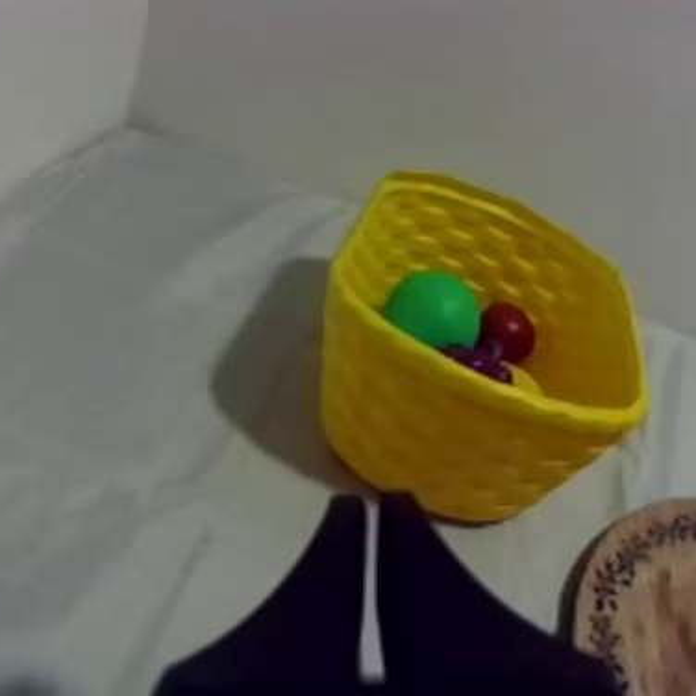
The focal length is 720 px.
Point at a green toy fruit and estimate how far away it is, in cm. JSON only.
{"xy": [430, 306], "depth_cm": 46.1}
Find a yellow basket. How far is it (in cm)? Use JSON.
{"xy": [448, 435], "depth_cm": 36.4}
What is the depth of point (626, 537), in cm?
42.9
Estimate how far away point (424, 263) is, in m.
0.55
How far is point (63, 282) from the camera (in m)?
0.49
